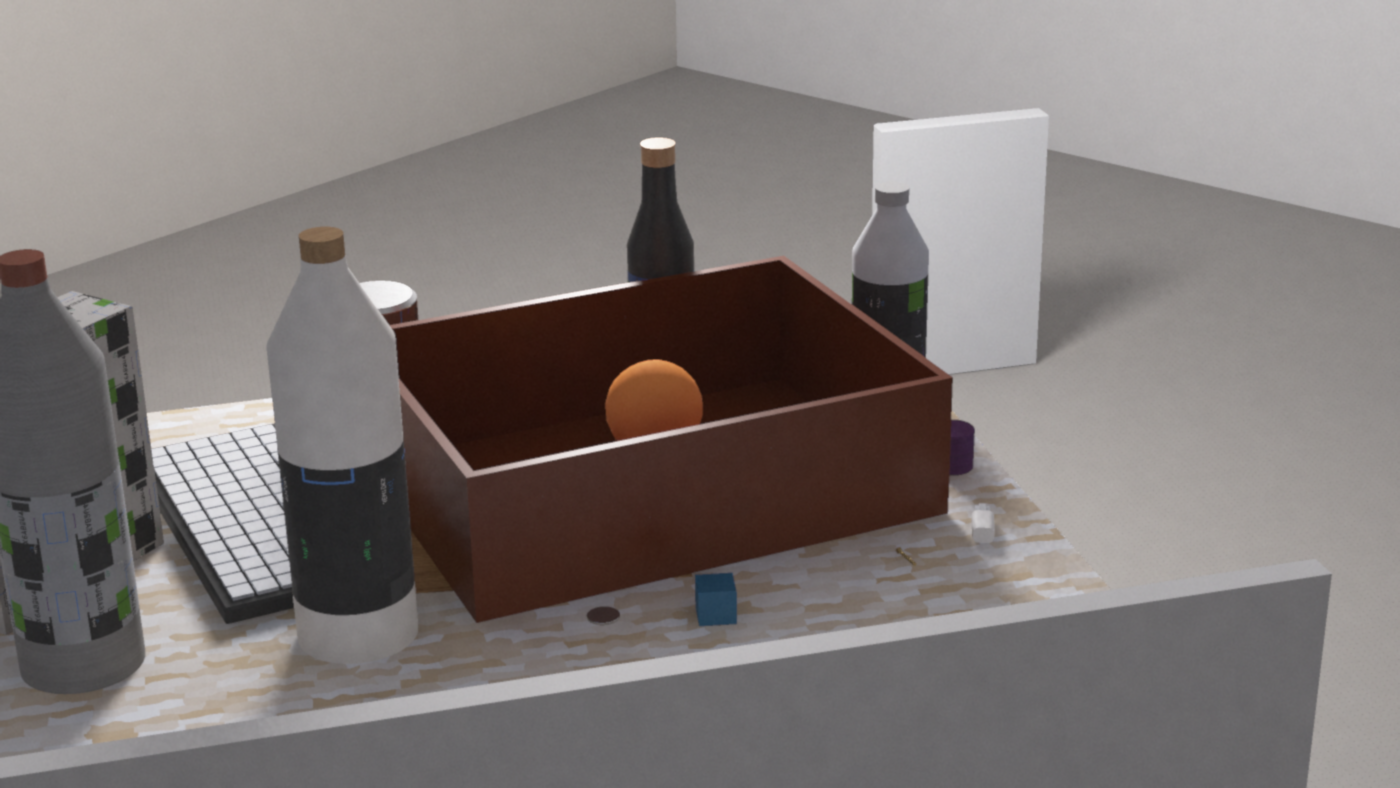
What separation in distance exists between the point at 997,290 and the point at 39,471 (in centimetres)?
289.6

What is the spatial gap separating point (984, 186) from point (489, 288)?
1162mm

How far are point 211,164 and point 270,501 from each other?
11.277 ft

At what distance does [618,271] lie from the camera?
4.742 m

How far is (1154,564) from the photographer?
3512mm

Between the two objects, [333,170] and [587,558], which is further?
[333,170]

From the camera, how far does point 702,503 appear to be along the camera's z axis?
5.413 ft

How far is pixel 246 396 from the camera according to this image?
417.0 centimetres

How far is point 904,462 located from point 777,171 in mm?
3678

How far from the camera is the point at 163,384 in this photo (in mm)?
4228

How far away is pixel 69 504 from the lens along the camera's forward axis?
1471mm

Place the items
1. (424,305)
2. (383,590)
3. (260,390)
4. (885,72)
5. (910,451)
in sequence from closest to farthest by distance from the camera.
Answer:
(383,590) → (910,451) → (260,390) → (424,305) → (885,72)

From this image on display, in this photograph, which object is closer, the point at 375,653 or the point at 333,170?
the point at 375,653

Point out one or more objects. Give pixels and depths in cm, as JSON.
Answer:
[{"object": "coin", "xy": [603, 615], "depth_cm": 161.2}]

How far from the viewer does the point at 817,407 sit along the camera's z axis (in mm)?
1661

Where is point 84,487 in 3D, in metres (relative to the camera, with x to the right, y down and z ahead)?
(-0.417, 0.063, 1.474)

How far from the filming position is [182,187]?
4.997 meters

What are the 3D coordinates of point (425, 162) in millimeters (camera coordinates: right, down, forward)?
(-688, -580, 5452)
